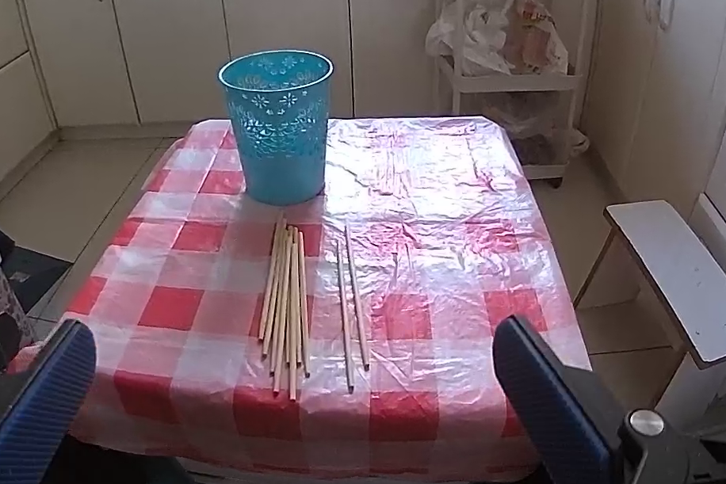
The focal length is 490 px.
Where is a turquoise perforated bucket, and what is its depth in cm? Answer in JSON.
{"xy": [280, 138], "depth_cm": 54.2}
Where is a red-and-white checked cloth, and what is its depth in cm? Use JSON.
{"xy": [196, 308], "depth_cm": 46.7}
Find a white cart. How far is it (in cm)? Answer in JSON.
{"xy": [513, 55], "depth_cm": 116.3}
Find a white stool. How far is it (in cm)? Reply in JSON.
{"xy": [680, 276], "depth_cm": 61.3}
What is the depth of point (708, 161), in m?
0.695
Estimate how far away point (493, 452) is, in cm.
35.4
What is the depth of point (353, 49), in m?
1.400
